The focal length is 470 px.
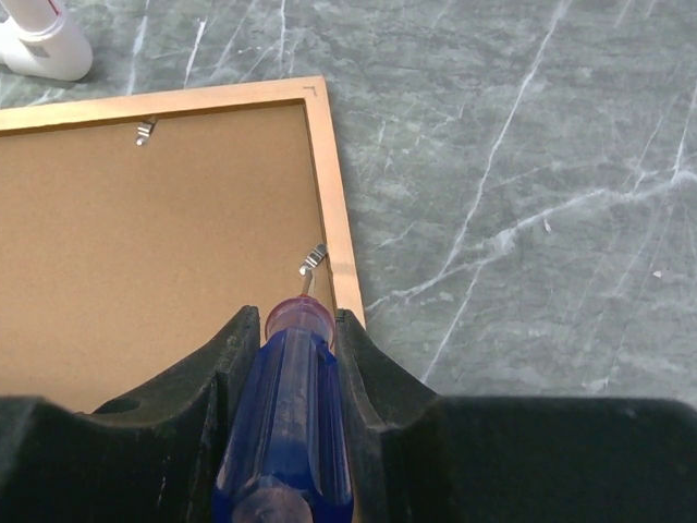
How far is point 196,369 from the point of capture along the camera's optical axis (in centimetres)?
9.2

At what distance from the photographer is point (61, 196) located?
0.279 m

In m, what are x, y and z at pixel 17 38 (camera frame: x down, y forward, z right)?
(-0.131, 0.260, -0.194)

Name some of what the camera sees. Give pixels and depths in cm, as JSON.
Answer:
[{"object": "metal clip", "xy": [312, 260], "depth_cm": 29.3}, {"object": "blue screwdriver", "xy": [286, 426], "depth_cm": 9.7}]

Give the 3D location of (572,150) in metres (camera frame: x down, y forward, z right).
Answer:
(-0.076, 0.333, 0.153)

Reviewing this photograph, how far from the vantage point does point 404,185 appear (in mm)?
314

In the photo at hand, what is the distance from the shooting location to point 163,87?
1.019 feet

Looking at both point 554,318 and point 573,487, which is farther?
point 554,318

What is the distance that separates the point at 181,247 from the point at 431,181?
16.7 centimetres

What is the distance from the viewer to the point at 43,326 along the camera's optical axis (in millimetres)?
258

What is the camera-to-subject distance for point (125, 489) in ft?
0.163

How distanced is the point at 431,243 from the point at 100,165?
21.7 centimetres

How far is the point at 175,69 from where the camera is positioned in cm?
31.5

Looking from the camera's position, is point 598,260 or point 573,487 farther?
point 598,260

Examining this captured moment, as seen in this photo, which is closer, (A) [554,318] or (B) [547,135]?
(A) [554,318]

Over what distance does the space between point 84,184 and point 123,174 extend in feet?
0.080

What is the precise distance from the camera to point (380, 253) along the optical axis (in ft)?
0.990

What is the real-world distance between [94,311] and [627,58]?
1.324ft
